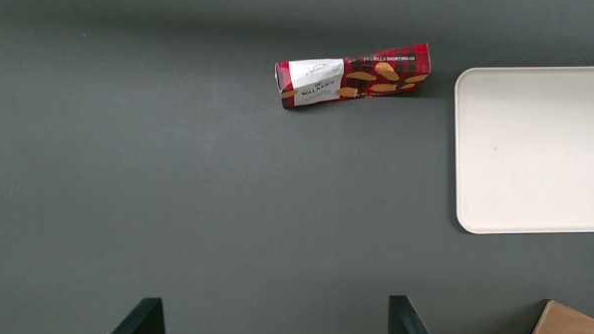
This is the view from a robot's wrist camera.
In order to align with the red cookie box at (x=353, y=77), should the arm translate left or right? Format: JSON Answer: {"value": "right"}
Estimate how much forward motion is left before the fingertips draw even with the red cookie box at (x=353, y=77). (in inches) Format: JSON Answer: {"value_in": 16.1}
